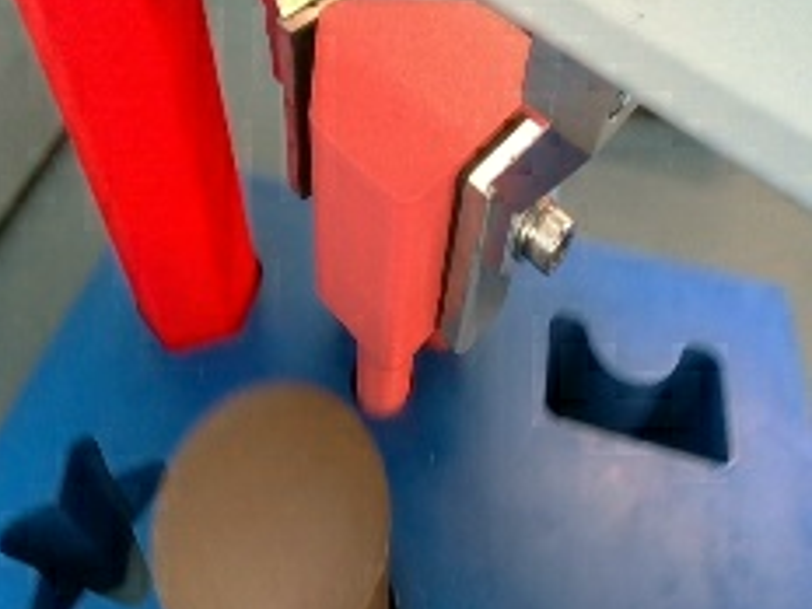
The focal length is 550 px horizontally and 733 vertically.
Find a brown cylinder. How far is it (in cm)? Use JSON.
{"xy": [271, 523], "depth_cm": 9.3}
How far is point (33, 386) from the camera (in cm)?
17.3
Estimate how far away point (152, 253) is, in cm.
15.3
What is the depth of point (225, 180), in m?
0.156
